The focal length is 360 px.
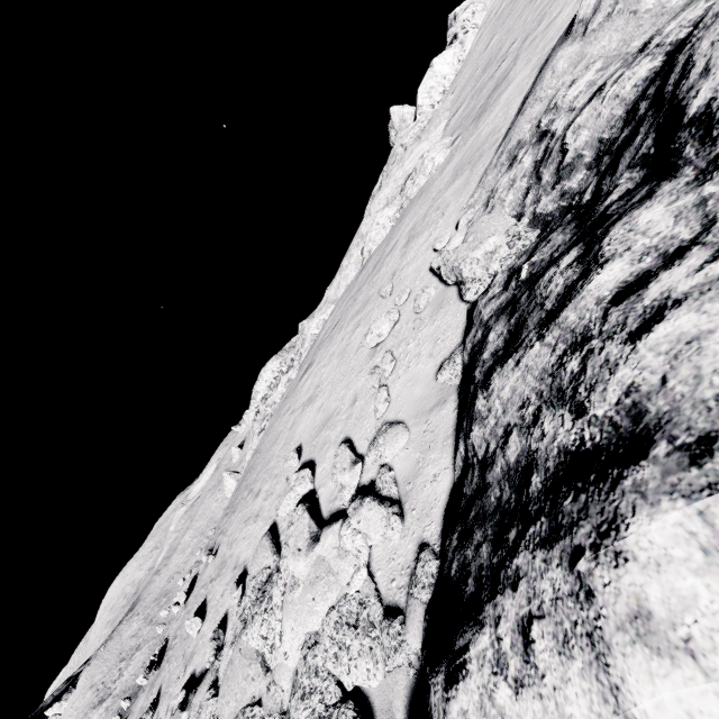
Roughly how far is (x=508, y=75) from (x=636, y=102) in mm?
9743

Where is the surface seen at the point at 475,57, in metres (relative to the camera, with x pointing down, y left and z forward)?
(-15.35, -5.92, 18.30)

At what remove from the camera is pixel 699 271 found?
2.32m

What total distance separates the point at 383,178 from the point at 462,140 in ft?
38.3

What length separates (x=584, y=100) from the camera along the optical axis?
5.75 m

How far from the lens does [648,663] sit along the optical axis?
1.69 meters

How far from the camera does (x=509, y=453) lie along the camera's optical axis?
3.46m

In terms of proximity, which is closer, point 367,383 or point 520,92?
point 367,383

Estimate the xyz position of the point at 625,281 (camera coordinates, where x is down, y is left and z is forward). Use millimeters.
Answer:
(-618, -2103, 2846)

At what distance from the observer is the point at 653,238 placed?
9.45ft

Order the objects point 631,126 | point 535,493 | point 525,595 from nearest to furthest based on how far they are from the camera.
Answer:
1. point 525,595
2. point 535,493
3. point 631,126

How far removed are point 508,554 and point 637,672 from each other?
3.91 feet

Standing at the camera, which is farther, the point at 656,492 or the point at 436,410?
the point at 436,410

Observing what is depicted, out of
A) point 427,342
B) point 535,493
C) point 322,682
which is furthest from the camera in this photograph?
point 427,342

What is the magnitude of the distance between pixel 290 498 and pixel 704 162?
829cm

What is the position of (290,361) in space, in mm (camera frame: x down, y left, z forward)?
(96, 3928, 20438)

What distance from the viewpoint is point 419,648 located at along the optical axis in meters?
4.14

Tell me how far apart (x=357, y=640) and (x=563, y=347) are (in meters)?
4.42

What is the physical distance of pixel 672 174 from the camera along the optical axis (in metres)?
3.20

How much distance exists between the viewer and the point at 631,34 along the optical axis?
5.77 metres

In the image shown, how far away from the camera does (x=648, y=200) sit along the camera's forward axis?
3.20 meters

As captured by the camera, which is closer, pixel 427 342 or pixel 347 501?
pixel 347 501

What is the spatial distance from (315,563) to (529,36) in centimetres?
1691
